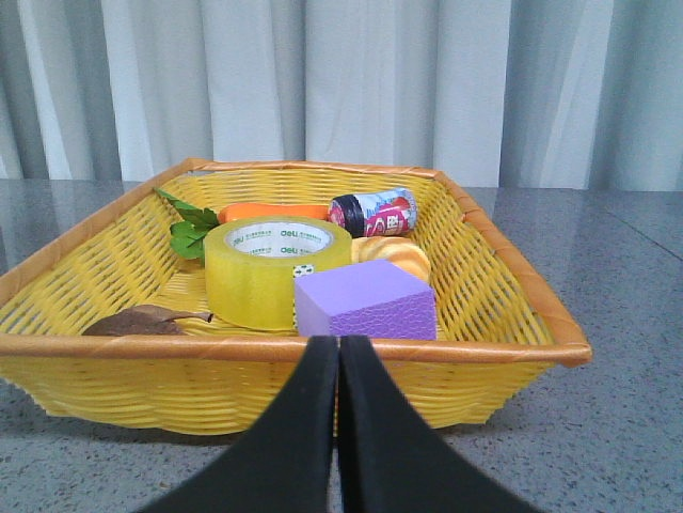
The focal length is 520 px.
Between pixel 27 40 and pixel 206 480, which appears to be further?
pixel 27 40

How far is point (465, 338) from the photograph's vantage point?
326 mm

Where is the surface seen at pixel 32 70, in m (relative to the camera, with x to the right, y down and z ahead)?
(-0.393, -0.223, 0.681)

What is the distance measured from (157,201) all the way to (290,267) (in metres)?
0.175

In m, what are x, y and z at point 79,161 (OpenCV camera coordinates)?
(-0.363, -0.115, 0.745)

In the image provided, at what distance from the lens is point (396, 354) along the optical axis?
0.703ft

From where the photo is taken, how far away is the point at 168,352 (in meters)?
0.208

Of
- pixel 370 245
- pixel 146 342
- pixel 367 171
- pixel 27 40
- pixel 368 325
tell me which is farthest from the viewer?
pixel 27 40

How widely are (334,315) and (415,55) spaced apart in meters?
0.537

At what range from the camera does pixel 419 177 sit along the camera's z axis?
1.866 feet

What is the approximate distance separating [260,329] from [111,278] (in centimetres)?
10.4

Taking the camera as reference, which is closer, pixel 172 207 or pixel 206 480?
pixel 206 480

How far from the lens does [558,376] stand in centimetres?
32.7

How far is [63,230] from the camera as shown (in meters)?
0.559

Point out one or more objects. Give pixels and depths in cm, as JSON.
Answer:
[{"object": "brown leaf", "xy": [138, 321], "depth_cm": 29.2}, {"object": "yellow basket", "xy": [267, 347], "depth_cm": 21.0}, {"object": "purple block", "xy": [366, 302], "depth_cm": 25.6}]

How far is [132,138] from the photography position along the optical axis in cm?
72.9

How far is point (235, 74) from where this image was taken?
0.679m

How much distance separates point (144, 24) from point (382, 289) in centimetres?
57.1
